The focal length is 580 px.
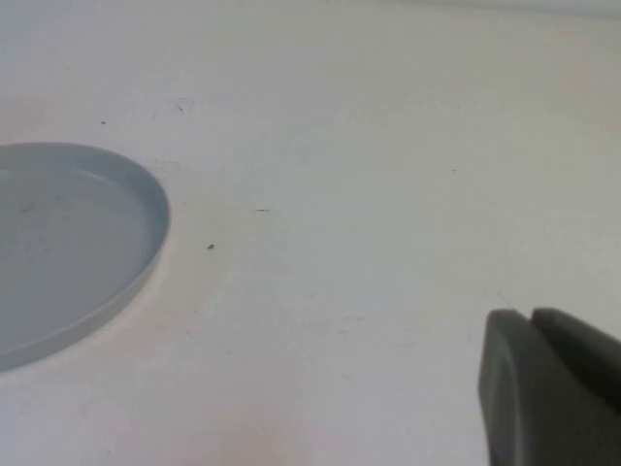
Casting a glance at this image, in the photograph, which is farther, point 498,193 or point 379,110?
point 379,110

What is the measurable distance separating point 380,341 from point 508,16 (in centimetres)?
50.1

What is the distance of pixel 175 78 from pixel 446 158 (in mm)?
235

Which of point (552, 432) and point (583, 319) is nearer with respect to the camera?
point (552, 432)

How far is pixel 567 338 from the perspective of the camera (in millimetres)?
101

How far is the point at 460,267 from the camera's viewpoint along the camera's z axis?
0.33 meters

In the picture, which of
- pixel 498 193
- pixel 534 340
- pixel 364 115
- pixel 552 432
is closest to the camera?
pixel 552 432

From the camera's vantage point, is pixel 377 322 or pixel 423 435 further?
pixel 377 322

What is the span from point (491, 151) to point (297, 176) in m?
0.15

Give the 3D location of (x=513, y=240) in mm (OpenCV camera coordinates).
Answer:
(127, 0, 352)

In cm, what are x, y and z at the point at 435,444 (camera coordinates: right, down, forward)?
(5.6, 8.6, 24.7)

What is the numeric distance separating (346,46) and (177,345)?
1.256ft

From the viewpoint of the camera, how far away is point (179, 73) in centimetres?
49.9

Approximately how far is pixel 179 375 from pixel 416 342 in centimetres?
11.4

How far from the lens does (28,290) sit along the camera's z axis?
0.983 feet

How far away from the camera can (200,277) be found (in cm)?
31.4

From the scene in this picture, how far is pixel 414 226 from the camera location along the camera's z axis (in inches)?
14.05

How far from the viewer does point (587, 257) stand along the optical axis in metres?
0.34

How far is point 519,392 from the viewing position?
88 mm

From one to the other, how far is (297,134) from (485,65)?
0.727ft

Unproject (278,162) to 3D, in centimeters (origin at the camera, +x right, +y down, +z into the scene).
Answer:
(-1.6, -5.3, 40.3)

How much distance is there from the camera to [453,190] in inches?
15.28

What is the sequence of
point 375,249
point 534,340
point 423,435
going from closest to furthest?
point 534,340
point 423,435
point 375,249
